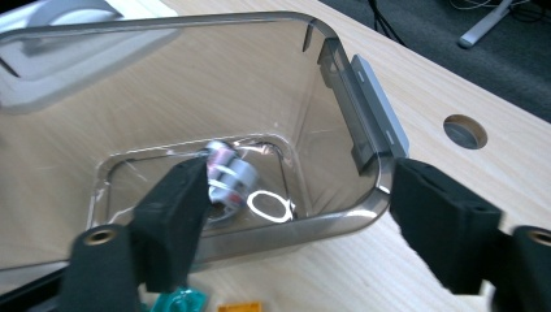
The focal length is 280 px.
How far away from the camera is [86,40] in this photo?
18.8 cm

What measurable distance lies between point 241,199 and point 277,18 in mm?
155

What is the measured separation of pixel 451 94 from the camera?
1.166ft

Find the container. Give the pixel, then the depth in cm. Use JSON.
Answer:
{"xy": [351, 111], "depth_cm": 17.0}

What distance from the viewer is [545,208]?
0.281m

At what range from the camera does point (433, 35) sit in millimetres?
1411

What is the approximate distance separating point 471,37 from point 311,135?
155.8cm

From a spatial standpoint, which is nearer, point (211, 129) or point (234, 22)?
point (234, 22)

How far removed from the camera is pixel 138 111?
0.265 m

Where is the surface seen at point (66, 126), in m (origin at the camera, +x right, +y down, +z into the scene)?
(-0.195, -0.027, 0.263)

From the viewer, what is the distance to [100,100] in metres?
0.242

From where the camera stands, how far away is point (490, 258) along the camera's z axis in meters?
0.066

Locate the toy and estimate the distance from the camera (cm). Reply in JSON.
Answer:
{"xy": [229, 178], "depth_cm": 25.5}

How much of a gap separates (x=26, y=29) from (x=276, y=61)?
0.169 m

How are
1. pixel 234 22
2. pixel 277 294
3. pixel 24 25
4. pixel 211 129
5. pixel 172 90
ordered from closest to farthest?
pixel 234 22 → pixel 277 294 → pixel 172 90 → pixel 211 129 → pixel 24 25

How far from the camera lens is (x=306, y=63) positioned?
0.736 feet

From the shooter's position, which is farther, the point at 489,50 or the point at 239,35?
the point at 489,50

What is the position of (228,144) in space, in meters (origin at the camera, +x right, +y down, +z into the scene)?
(-0.049, -0.011, 0.297)

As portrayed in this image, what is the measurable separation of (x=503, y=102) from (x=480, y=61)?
4.095 ft
